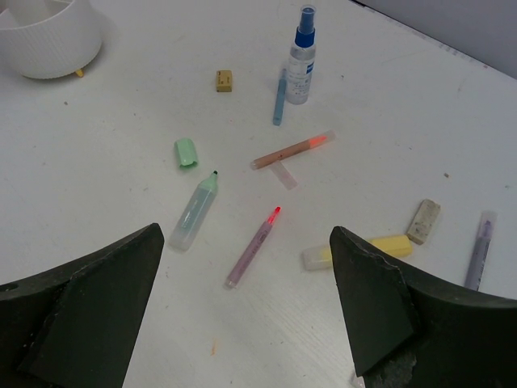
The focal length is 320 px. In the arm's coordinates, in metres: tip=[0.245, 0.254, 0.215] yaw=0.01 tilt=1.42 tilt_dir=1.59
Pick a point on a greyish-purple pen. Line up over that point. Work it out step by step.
Greyish-purple pen: pixel (478, 249)
Where the gripper would land: (252, 314)
Offset right in the image ≈ 0.247 m
Offset up in the image ≈ 0.069 m
Image right, in the arm's axes = (cos(yaw), sin(yaw)) = (cos(0.01), sin(0.01)) = (1.000, 0.010)
Image up, in the arm's axes = (-sin(yaw), cos(yaw)) = (-0.010, 1.000)
Move = offset right × image right + offset up × image up = 0.247 × (1.000, 0.010) + 0.069 × (-0.010, 1.000) = (0.246, 0.071) m
Goal = tip + move = (0.245, 0.254) + (0.246, 0.071) = (0.491, 0.325) m
Length of the move = √(0.246² + 0.071²) = 0.256 m
Lined up already (within 0.02 m)? 0.256 ≥ 0.02, so no
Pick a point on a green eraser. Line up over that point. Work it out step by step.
Green eraser: pixel (186, 152)
Where the gripper would land: (252, 314)
Offset right in the image ≈ -0.086 m
Offset up in the image ≈ 0.188 m
Image right, in the arm's axes = (cos(yaw), sin(yaw)) = (cos(0.01), sin(0.01)) = (1.000, 0.010)
Image up, in the arm's axes = (-sin(yaw), cos(yaw)) = (-0.010, 1.000)
Move = offset right × image right + offset up × image up = -0.086 × (1.000, 0.010) + 0.188 × (-0.010, 1.000) = (-0.088, 0.187) m
Goal = tip + move = (0.245, 0.254) + (-0.088, 0.187) = (0.157, 0.441) m
Length of the move = √((-0.088)² + 0.187²) = 0.207 m
Lined up already (within 0.02 m)? 0.207 ≥ 0.02, so no
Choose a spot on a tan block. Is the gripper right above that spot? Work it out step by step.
Tan block: pixel (424, 218)
Where the gripper would land: (252, 314)
Offset right in the image ≈ 0.193 m
Offset up in the image ≈ 0.103 m
Image right, in the arm's axes = (cos(yaw), sin(yaw)) = (cos(0.01), sin(0.01)) = (1.000, 0.010)
Image up, in the arm's axes = (-sin(yaw), cos(yaw)) = (-0.010, 1.000)
Move = offset right × image right + offset up × image up = 0.193 × (1.000, 0.010) + 0.103 × (-0.010, 1.000) = (0.192, 0.105) m
Goal = tip + move = (0.245, 0.254) + (0.192, 0.105) = (0.437, 0.359) m
Length of the move = √(0.192² + 0.105²) = 0.219 m
Lined up (within 0.02 m)? 0.219 ≥ 0.02, so no
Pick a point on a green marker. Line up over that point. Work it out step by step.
Green marker: pixel (194, 214)
Where the gripper would land: (252, 314)
Offset right in the image ≈ -0.068 m
Offset up in the image ≈ 0.105 m
Image right, in the arm's axes = (cos(yaw), sin(yaw)) = (cos(0.01), sin(0.01)) = (1.000, 0.010)
Image up, in the arm's axes = (-sin(yaw), cos(yaw)) = (-0.010, 1.000)
Move = offset right × image right + offset up × image up = -0.068 × (1.000, 0.010) + 0.105 × (-0.010, 1.000) = (-0.069, 0.104) m
Goal = tip + move = (0.245, 0.254) + (-0.069, 0.104) = (0.176, 0.358) m
Length of the move = √((-0.069)² + 0.104²) = 0.125 m
Lined up already (within 0.02 m)? 0.125 ≥ 0.02, so no
